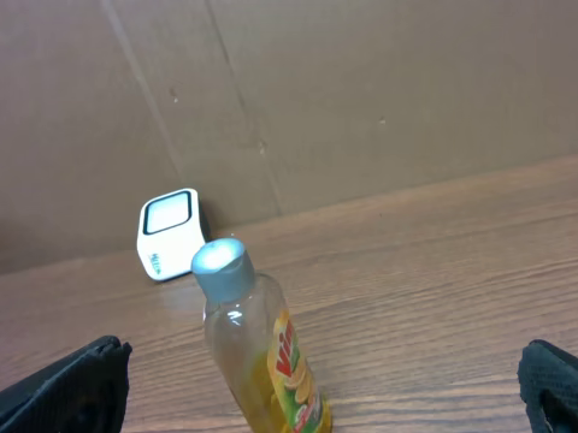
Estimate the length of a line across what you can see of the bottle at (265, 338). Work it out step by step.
Physical size ≈ 4.8 cm
Endpoints: (215, 359), (293, 327)
Size in pixels = √((293 - 215)² + (359 - 327)²) = 84 px
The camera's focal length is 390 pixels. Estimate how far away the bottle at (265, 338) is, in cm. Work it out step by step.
Depth = focal length · physical size / size in pixels = 390 · 4.8 / 84 = 22.3 cm
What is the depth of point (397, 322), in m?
0.361
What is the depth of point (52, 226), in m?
0.712
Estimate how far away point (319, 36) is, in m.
0.532
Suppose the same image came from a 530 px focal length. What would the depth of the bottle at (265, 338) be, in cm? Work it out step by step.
Depth = focal length · physical size / size in pixels = 530 · 4.8 / 84 = 30.3 cm
